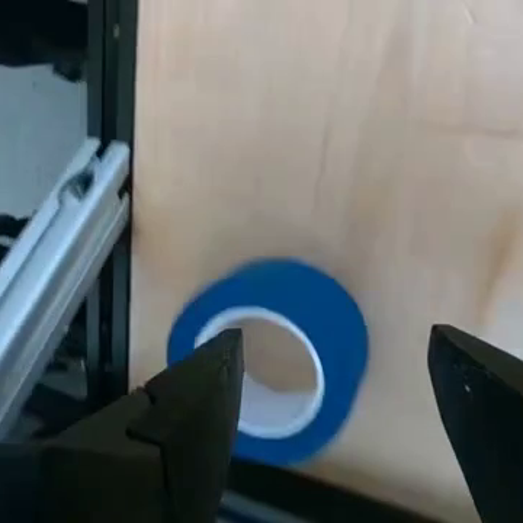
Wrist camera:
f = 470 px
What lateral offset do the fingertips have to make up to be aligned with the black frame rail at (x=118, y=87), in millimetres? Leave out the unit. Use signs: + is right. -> -71
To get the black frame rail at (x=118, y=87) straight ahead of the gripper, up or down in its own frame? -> up
